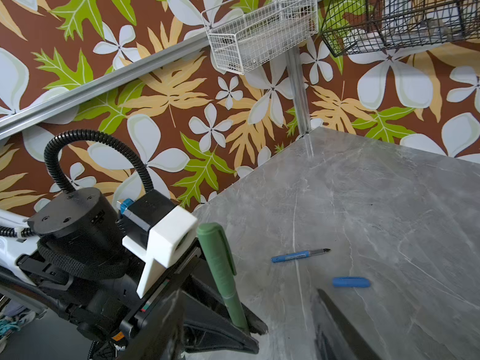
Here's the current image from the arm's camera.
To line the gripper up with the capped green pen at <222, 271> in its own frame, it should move 1 centimeter left and 2 centimeters down.
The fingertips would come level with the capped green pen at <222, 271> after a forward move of 4 centimeters.
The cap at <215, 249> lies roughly 4 centimeters from the fingertips.
